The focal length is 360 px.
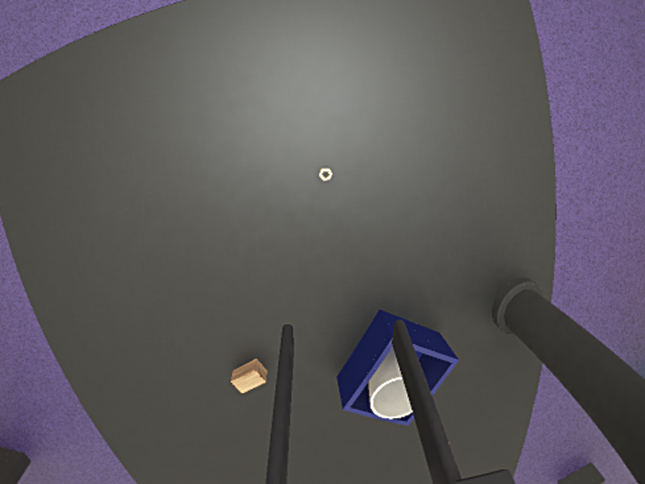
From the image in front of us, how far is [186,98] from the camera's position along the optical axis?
37.2 centimetres

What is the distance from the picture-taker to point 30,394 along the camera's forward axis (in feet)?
4.392

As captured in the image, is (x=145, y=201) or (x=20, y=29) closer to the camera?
(x=145, y=201)

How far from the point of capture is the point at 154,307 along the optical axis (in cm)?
44.7

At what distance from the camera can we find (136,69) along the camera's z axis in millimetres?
354

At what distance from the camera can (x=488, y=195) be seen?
43.8 cm

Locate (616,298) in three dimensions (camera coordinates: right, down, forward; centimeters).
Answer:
(158.4, 33.1, 144.2)

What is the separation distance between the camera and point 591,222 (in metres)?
1.288

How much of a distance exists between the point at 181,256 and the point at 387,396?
1.087ft

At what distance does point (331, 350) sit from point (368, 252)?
0.151 meters

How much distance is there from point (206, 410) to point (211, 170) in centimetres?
37.6

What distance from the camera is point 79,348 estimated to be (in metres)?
0.460

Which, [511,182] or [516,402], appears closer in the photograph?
[511,182]

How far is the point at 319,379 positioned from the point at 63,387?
159.9 centimetres

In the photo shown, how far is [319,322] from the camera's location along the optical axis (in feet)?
1.544

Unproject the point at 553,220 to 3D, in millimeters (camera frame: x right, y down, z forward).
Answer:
(349, -27, 459)
